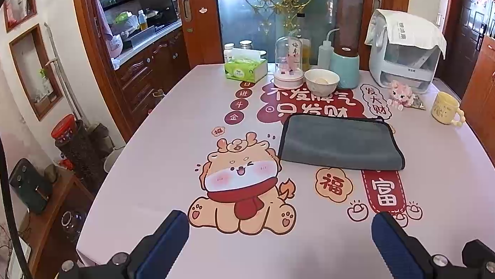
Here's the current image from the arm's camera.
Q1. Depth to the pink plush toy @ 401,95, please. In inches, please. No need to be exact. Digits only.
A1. 24

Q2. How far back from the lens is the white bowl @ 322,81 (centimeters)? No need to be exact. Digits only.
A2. 67

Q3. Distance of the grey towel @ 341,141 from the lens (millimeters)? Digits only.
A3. 518

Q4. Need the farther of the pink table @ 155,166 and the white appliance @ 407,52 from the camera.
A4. white appliance

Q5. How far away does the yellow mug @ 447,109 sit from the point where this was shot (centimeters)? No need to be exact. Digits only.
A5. 55

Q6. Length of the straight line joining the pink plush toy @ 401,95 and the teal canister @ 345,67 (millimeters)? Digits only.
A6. 212

